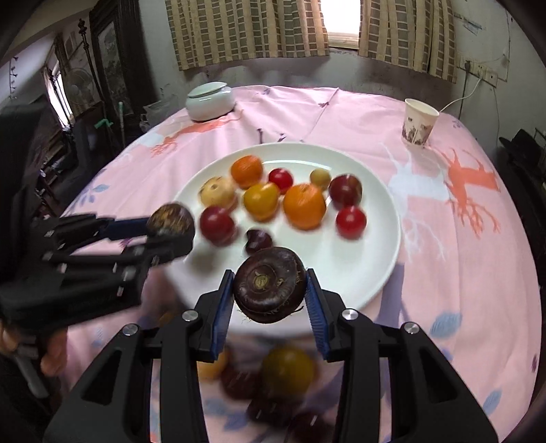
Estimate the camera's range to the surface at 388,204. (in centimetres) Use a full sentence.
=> The distance from the camera to the surface at 388,204 is 20.4 cm.
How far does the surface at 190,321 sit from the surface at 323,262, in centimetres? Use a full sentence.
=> Measured point to point, the surface at 323,262 and the surface at 190,321 are 15.1 cm apart.
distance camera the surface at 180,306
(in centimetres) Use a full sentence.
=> The range from the camera to the surface at 180,306 is 18.6 cm.
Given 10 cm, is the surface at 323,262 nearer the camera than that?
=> No.
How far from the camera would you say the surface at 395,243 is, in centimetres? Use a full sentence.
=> From the viewpoint of this photo, the surface at 395,243 is 17.0 cm away.
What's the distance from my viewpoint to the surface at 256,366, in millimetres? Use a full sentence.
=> Seen from the camera, the surface at 256,366 lies at a depth of 146 mm.
